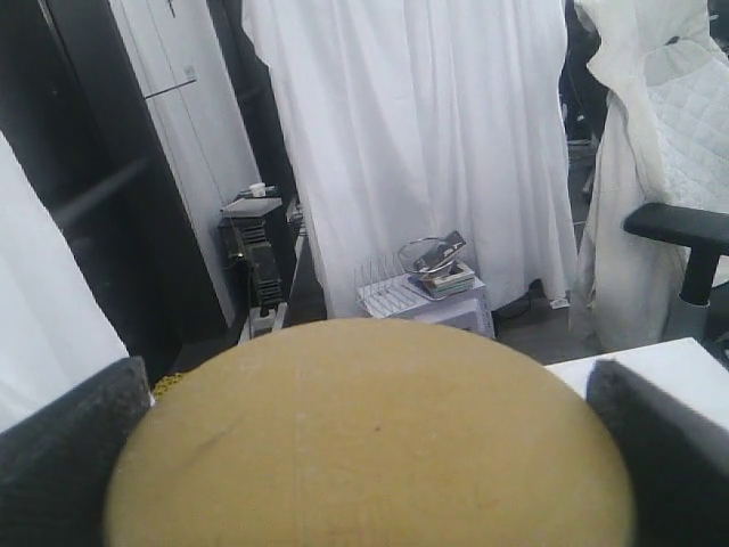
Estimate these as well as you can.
In the real scene, the surface at (691, 66) and the surface at (145, 329) are separated by 1.8 m, point to point.
The surface at (515, 248) sits 2.0 m from the camera.
Between the surface at (72, 457) and the surface at (691, 66), the one that comes first in depth is the surface at (72, 457).
Straight-line distance, the surface at (660, 250) to the surface at (72, 457): 1.1 m.
Between the surface at (660, 250) and the surface at (179, 337), the one closer to the camera is the surface at (660, 250).
Along the camera's viewing axis, the surface at (145, 329) is 2.0 m out.
From the lens, the surface at (321, 295) is about 2.4 m away.
